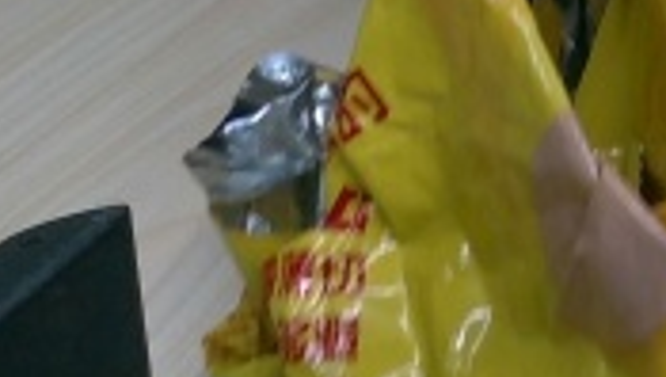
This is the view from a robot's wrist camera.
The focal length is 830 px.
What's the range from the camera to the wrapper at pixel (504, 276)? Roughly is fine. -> ~12 cm
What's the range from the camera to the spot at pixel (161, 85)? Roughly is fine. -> ~25 cm
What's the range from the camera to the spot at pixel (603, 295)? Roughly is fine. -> ~10 cm
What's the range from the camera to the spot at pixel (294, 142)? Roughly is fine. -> ~16 cm
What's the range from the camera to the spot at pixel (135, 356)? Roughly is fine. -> ~9 cm
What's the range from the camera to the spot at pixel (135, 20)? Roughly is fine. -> ~26 cm
